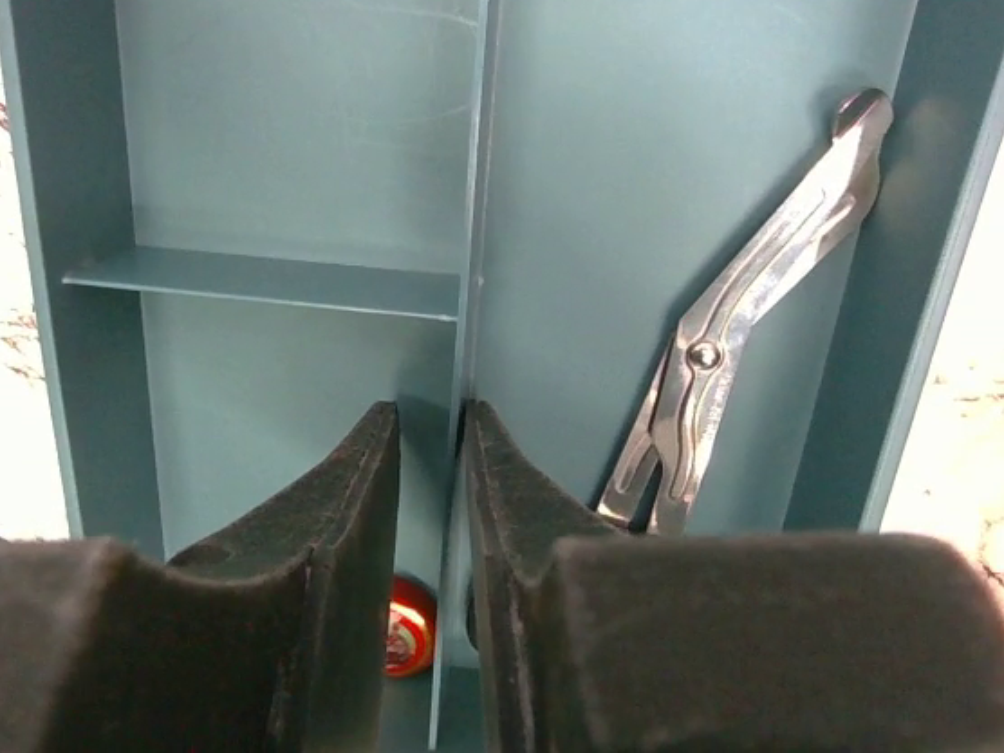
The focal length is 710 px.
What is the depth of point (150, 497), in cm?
17.0
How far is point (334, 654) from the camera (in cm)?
6.7
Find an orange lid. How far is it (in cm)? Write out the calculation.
Location: (412, 604)
Opposite edges: (408, 674), (415, 582)
Apparent size = sqrt((415 - 408)**2 + (674 - 582)**2) = 92 px
Real size ~ 2.2 cm
Distance = focal length * real size / apparent size = 710 * 2.2 / 92 = 17.0 cm
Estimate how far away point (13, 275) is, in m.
0.16
